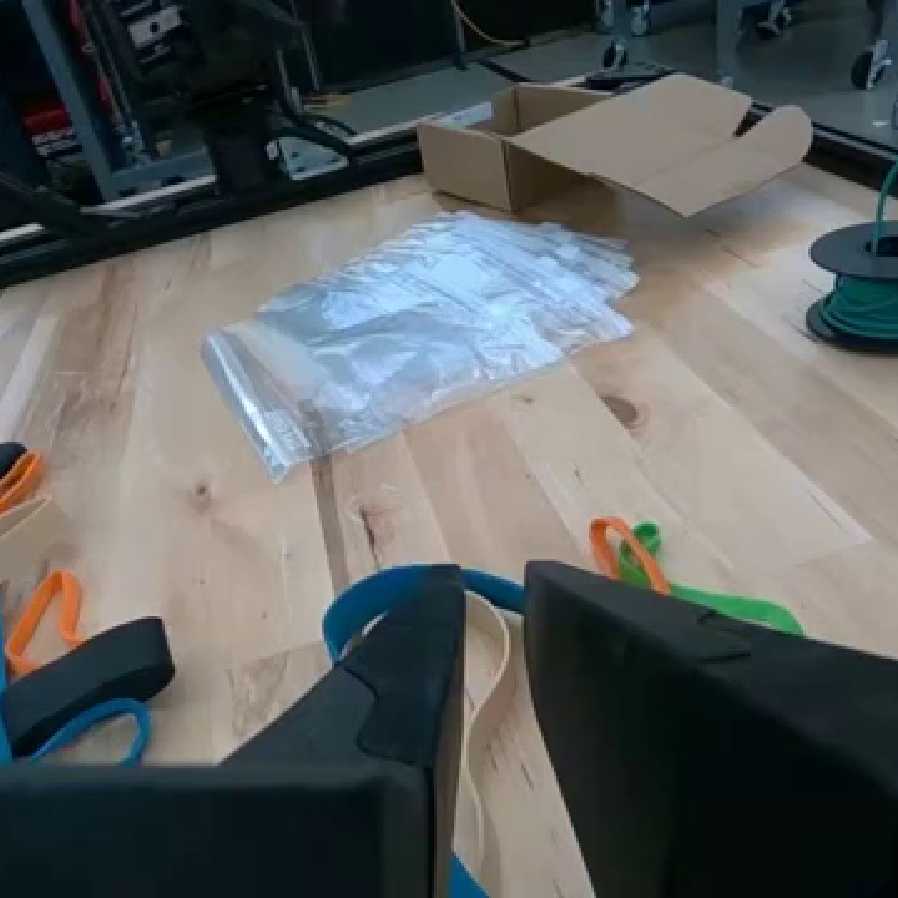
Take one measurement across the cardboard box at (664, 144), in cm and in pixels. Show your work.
Physical span ≈ 26.2 cm
Opposite edges: (420, 144), (809, 144)
Span in pixels = 809 - 420 = 389 px
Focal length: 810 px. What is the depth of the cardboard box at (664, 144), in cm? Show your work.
Distance = focal length * physical span / span in pixels = 810 * 26.2 / 389 = 54.6 cm
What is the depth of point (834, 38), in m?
3.443
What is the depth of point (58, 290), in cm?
63.1
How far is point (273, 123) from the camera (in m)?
0.654
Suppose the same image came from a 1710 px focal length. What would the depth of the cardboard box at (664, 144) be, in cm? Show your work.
Distance = focal length * physical span / span in pixels = 1710 * 26.2 / 389 = 115.2 cm
